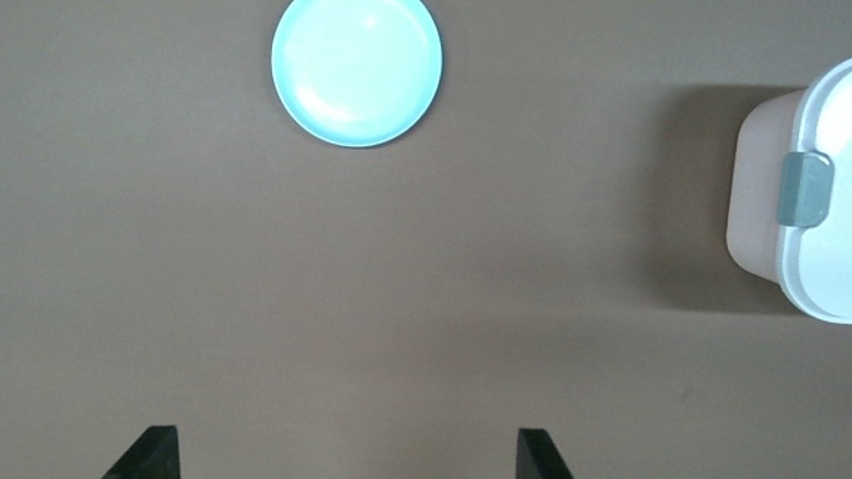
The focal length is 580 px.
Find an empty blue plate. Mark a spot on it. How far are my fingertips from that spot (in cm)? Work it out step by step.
Where the fingertips would meet: at (347, 461), depth ≈ 16.4 cm
Empty blue plate: at (357, 58), depth ≈ 63.2 cm
Ahead = object depth − fingertip depth = 63.2 − 16.4 = 46.8 cm
Right of the fingertips ≈ -1.8 cm
Down from the fingertips ≈ -26.8 cm
Straight-line distance = √(ahead² + right² + down²) = √(46.8² + (-1.8)² + (-26.8)²) = 54.0 cm
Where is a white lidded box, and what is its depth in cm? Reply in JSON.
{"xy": [815, 253], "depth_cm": 50.2}
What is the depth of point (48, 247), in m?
0.68
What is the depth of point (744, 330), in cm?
66.9
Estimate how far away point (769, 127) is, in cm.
56.4
